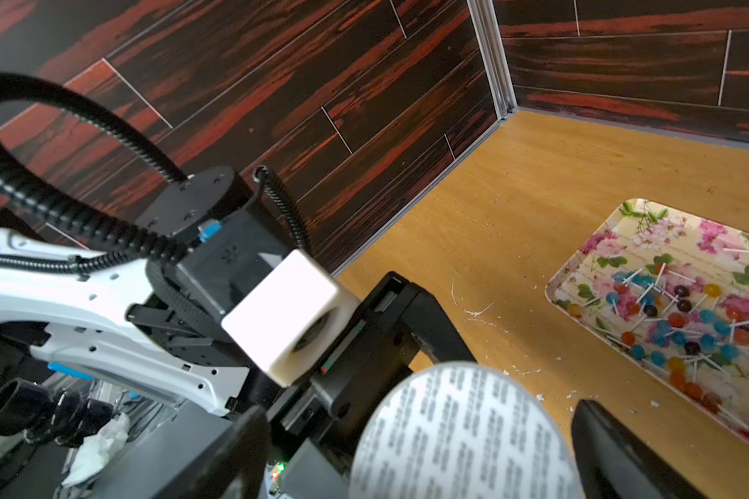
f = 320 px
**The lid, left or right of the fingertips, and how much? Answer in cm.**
Right 1.1cm.

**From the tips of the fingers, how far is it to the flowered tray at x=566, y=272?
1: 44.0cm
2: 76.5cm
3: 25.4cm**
1

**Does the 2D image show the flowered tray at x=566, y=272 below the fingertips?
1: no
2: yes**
1

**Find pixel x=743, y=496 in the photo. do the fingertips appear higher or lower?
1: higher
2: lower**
1

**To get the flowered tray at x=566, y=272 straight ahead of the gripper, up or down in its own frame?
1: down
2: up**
1

